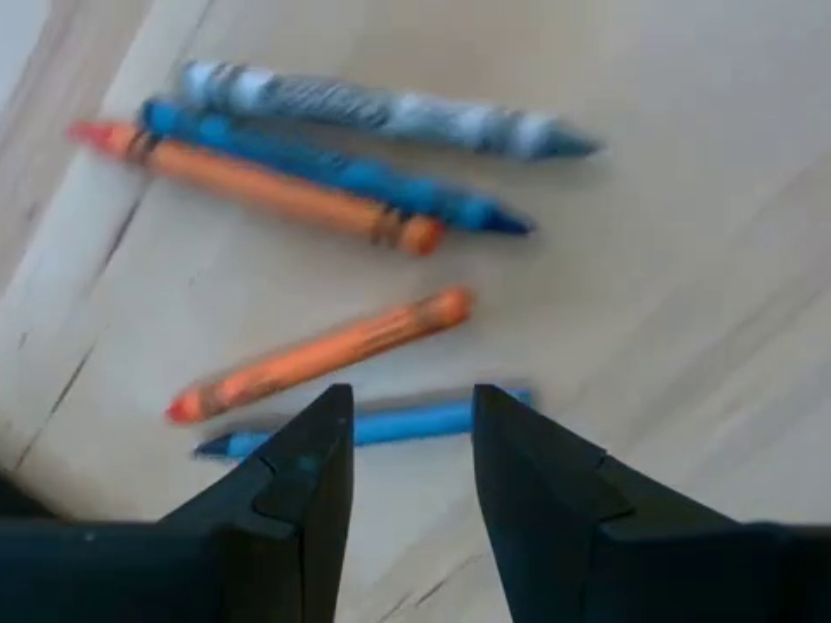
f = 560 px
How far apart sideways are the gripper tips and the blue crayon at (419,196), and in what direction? Right 0.1 cm
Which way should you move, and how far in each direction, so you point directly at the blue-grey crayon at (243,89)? Left 3.7 cm / up 6.0 cm
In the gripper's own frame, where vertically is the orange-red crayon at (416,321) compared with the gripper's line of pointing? Up 0.9 cm
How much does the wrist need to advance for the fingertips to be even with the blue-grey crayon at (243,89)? Around 3.4 cm
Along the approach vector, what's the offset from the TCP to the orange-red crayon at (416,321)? Around 2.8 cm
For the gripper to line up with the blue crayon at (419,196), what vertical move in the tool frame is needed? Up 3.8 cm
